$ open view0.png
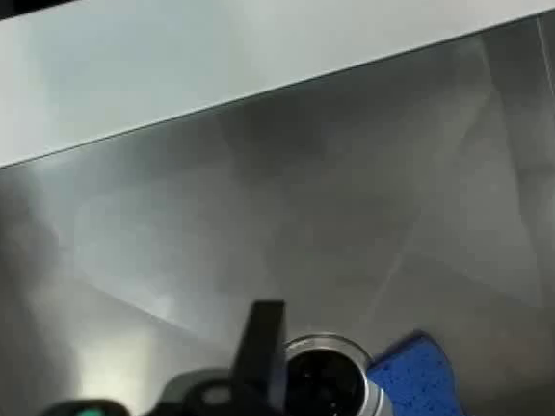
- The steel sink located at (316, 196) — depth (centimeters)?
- The camera is 63.7 cm from the steel sink located at (316, 196).
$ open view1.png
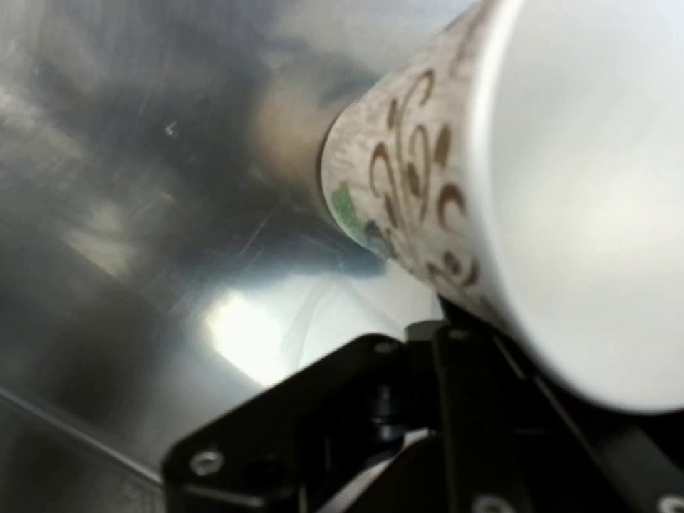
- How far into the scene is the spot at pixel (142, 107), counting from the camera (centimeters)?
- Estimated at 16.5 cm.
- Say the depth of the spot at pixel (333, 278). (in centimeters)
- Depth: 19.8 cm.
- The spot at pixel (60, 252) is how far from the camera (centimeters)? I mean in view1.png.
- 16.8 cm from the camera.
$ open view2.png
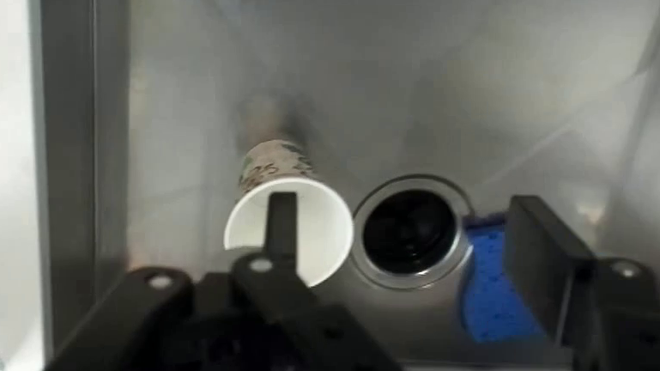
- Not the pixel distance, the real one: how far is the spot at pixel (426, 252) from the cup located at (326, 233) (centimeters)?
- It comes to 19.3 cm.
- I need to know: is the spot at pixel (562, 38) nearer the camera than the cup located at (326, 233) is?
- No.
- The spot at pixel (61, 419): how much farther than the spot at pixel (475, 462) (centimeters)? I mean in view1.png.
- Looks like 10.2 cm.
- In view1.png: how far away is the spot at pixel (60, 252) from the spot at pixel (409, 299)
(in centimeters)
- Looks like 12.4 cm.
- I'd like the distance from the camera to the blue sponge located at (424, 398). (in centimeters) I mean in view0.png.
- The depth is 64.0 cm.
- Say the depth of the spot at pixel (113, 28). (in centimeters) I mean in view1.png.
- About 15.8 cm from the camera.
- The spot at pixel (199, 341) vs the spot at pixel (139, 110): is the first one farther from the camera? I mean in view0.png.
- Yes.
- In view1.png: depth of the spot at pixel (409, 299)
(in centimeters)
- It's 20.9 cm away.
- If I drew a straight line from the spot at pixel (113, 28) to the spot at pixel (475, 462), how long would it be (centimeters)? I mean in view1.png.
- Somewhere around 15.5 cm.
